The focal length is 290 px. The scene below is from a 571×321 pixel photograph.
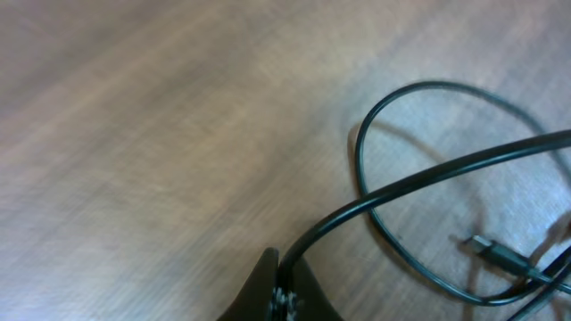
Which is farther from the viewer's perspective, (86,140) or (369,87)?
(369,87)

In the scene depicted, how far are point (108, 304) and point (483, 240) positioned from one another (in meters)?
0.16

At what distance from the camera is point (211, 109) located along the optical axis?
0.451 feet

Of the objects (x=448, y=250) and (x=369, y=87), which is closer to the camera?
(x=448, y=250)

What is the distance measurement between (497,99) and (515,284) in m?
0.10

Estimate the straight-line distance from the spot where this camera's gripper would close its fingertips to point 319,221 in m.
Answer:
0.03

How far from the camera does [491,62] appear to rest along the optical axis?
0.17 meters

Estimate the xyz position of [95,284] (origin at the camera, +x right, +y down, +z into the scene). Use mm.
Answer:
(-74, 48, 110)

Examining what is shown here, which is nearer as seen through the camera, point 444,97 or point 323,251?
point 323,251

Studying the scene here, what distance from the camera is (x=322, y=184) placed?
0.434 ft

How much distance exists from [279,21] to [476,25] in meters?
0.12

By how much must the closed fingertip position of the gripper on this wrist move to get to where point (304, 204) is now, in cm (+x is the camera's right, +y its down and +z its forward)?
(0.9, -1.4, 3.3)

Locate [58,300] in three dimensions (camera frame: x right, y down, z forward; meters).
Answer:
(-0.085, 0.052, 0.107)

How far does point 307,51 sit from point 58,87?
0.12m

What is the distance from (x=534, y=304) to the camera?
125mm

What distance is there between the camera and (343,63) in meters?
0.15

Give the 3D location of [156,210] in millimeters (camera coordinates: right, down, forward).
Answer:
(-54, 21, 121)

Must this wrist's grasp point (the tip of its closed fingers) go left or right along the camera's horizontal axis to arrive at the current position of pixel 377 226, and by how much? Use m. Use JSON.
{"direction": "right", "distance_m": 0.041}

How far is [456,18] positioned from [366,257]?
0.15 metres

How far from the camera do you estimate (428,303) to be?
122 millimetres

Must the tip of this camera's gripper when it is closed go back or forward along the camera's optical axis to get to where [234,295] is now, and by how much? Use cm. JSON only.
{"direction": "forward", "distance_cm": 1.9}

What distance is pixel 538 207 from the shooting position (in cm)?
14.1

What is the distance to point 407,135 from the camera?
145 millimetres

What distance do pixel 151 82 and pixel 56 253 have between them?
83mm

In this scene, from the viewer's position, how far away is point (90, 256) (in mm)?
113
